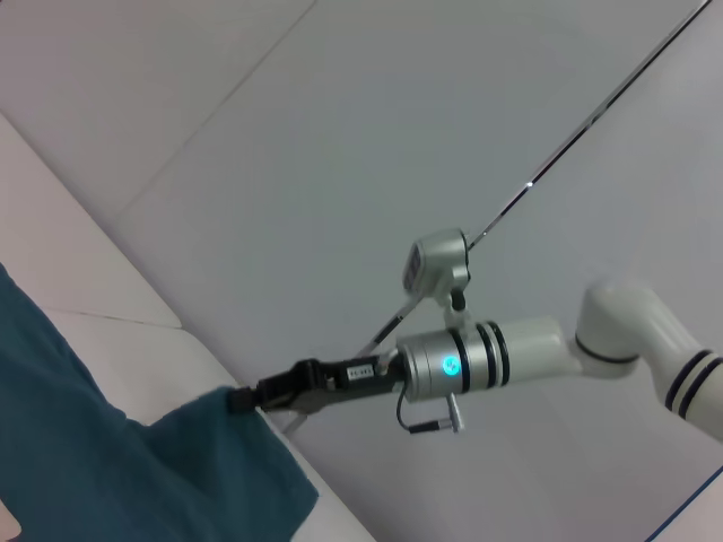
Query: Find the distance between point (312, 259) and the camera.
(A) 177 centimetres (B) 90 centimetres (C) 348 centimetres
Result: (B) 90 centimetres
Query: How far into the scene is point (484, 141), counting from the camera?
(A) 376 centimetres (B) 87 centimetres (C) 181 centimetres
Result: (B) 87 centimetres
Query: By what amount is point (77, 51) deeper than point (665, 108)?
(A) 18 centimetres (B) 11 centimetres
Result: (A) 18 centimetres
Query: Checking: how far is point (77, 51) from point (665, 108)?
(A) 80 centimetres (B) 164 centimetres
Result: (A) 80 centimetres
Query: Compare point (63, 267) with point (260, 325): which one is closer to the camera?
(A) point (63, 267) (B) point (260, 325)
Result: (A) point (63, 267)
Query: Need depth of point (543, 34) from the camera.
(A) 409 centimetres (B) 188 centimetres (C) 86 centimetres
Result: (C) 86 centimetres
